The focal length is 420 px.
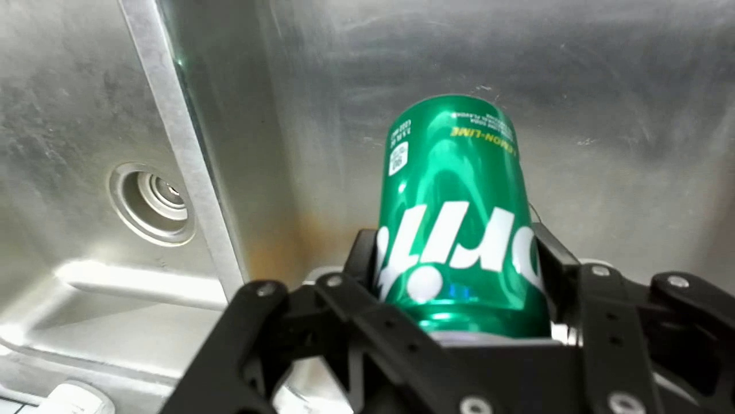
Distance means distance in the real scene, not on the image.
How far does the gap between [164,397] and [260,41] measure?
367 mm

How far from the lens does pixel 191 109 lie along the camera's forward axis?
248mm

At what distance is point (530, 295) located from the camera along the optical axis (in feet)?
0.38

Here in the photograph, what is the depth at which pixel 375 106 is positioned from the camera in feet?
1.12

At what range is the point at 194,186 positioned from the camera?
275 mm

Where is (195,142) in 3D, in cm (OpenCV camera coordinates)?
(-10.6, -3.9, 25.6)

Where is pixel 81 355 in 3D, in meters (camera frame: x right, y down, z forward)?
(-0.320, 0.164, 0.467)

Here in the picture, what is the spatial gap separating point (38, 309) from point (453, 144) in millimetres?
607

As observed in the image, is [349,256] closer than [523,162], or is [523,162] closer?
[349,256]

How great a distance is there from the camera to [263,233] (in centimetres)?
33.4

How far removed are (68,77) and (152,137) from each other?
0.311ft

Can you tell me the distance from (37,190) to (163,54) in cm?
41.6

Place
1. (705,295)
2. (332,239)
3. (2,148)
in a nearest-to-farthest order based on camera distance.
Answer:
(705,295) → (332,239) → (2,148)

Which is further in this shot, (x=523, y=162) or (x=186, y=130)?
(x=523, y=162)

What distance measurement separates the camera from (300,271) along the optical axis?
409mm

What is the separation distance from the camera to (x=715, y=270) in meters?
0.32

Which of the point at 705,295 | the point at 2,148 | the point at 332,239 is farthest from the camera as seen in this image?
the point at 2,148

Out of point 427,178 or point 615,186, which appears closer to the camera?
point 427,178

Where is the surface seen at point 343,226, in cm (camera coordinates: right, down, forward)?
(-2.6, 1.9, 41.5)

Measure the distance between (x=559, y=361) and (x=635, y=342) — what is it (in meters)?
0.02

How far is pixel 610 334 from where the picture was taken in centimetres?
9.0

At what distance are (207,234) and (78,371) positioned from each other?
305 millimetres

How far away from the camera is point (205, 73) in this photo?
254 mm
